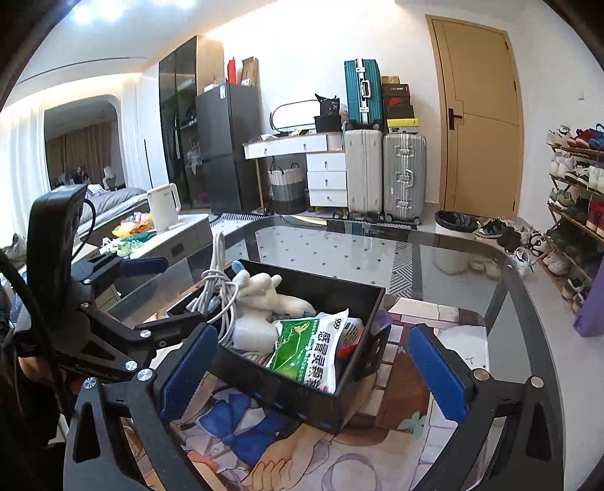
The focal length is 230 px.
[INFO] farther one between the white plush toy at (261, 298) and the white kettle at (164, 208): The white kettle
[INFO] farther target (the green-and-white sachet at (306, 348), the black open box at (328, 406)): The green-and-white sachet
[INFO] estimated depth of the point at (139, 265): 18.7cm
[INFO] larger camera distance the point at (428, 248) or the point at (328, 390): The point at (428, 248)
[INFO] the point at (139, 133) depth estimate: 234.1cm
[INFO] depth of the point at (256, 155): 201.3cm
